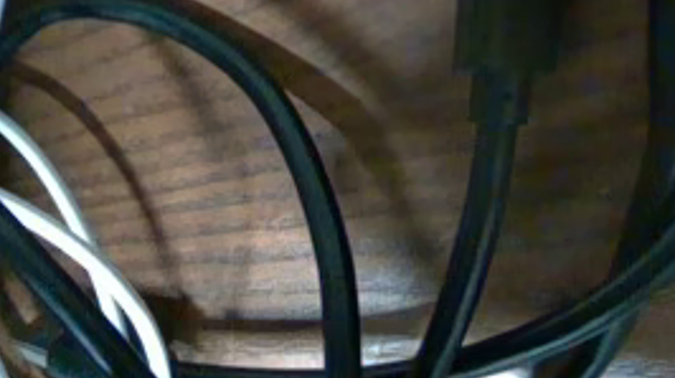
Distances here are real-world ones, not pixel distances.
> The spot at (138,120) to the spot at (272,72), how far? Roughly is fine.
3 cm.
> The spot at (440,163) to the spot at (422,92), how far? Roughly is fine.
1 cm.
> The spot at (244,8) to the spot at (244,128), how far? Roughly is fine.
2 cm.
